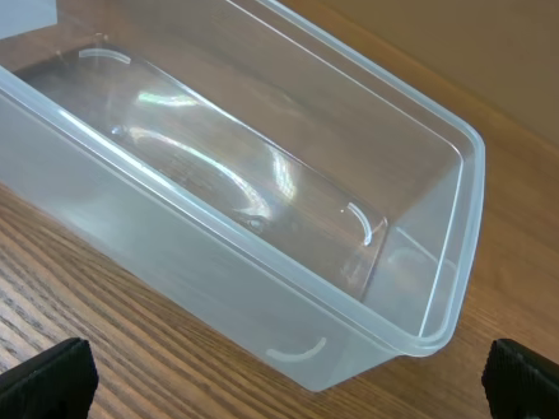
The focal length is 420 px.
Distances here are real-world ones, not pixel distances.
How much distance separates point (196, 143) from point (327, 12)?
0.359 m

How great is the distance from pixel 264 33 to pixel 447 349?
249 millimetres

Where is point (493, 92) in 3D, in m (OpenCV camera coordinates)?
(0.293, -0.160, 0.553)

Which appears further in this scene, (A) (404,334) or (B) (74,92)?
(B) (74,92)

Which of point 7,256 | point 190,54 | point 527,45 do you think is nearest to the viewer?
point 7,256

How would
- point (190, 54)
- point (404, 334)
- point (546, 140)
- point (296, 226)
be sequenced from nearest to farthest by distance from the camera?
point (404, 334), point (296, 226), point (190, 54), point (546, 140)

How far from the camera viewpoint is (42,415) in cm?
7.9

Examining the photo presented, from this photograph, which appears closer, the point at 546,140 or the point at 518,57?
the point at 518,57

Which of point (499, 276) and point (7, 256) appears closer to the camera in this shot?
point (7, 256)

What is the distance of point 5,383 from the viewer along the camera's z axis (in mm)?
71

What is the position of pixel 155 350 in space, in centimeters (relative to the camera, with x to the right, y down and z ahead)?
(-6.3, 7.3, 21.4)

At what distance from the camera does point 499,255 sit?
36.1 centimetres

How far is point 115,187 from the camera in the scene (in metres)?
0.173

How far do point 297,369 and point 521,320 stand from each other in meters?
0.212

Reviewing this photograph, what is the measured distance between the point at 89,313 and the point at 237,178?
0.450 feet

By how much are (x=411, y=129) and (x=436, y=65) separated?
35.2cm

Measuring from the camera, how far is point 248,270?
162 mm

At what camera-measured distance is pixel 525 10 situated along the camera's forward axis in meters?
0.484

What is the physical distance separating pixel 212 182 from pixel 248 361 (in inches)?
5.02

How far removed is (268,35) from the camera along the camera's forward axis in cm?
28.1

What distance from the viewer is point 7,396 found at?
0.069m

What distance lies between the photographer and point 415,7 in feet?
1.756

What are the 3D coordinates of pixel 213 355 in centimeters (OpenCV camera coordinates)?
(-3.5, 7.9, 22.2)
